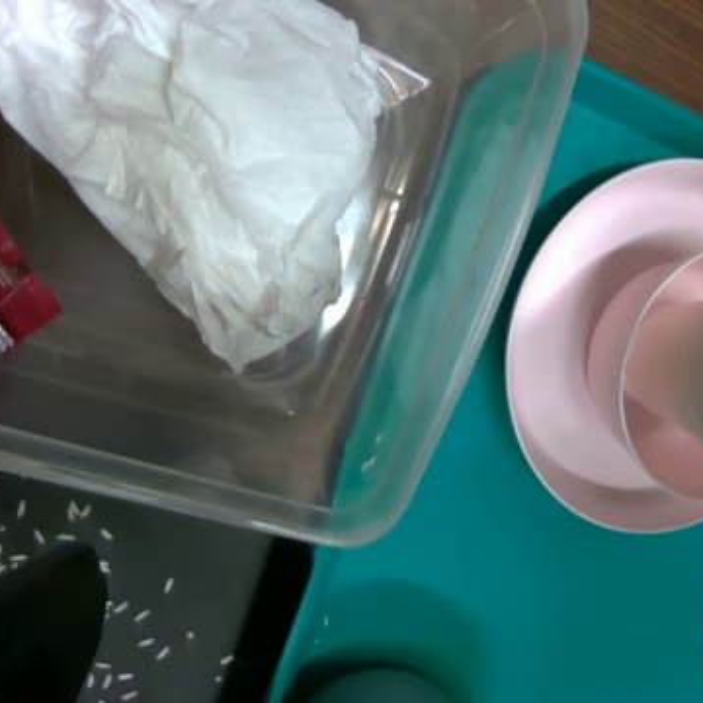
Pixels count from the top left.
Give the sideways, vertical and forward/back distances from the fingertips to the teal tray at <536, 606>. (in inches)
I can touch the teal tray at <536, 606> with my fingertips by moving 2.7 inches right, 7.8 inches down and 6.9 inches forward.
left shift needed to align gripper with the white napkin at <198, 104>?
Yep.
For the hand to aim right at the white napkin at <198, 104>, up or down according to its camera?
To aim directly at the white napkin at <198, 104>, the end effector must shift, in its own camera frame, up.
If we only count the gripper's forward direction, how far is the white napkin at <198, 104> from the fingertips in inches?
Ignoring sideways offset, the white napkin at <198, 104> is ahead of the fingertips along the approach axis by 6.5 inches.
